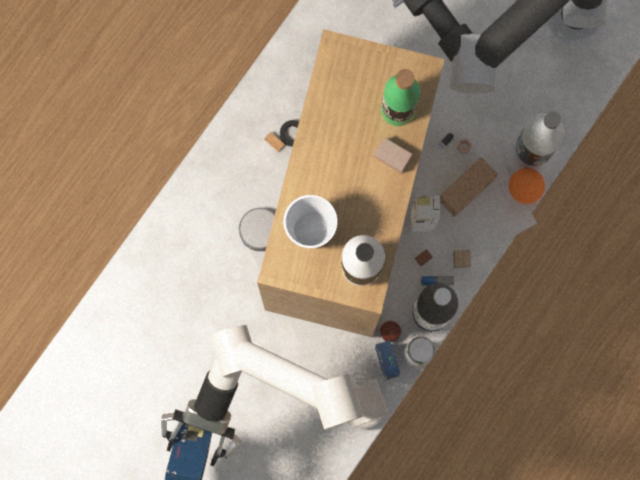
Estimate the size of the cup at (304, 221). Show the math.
Actual size ≈ 8.8 cm
Edge pixels: (284, 221), (336, 221)
Apparent size = 336 - 284 = 52 px
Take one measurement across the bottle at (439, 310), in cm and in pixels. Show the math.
Actual size ≈ 7.3 cm
Edge pixels: (419, 296), (451, 318)
Apparent size = √((451 - 419)² + (318 - 296)²) = 39 px
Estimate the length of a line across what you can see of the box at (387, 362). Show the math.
Actual size ≈ 7.1 cm
Edge pixels: (382, 342), (392, 377)
Apparent size = √((392 - 382)² + (377 - 342)²) = 36 px
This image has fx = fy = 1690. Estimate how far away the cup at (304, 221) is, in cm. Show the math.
Distance = focal length × actual size / apparent size = 1690 × 8.8 / 52 = 286.0 cm
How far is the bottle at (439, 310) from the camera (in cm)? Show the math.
Distance = focal length × actual size / apparent size = 1690 × 7.3 / 39 = 316.3 cm
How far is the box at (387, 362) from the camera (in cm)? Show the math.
Distance = focal length × actual size / apparent size = 1690 × 7.1 / 36 = 333.3 cm
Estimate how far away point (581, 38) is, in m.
3.416
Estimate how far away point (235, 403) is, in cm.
334.4
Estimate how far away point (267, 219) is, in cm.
336.0
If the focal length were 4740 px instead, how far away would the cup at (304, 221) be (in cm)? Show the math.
Distance = focal length × actual size / apparent size = 4740 × 8.8 / 52 = 802.2 cm
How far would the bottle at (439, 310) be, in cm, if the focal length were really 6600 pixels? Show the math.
Distance = focal length × actual size / apparent size = 6600 × 7.3 / 39 = 1235.4 cm
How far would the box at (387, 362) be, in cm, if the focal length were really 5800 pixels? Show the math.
Distance = focal length × actual size / apparent size = 5800 × 7.1 / 36 = 1143.9 cm
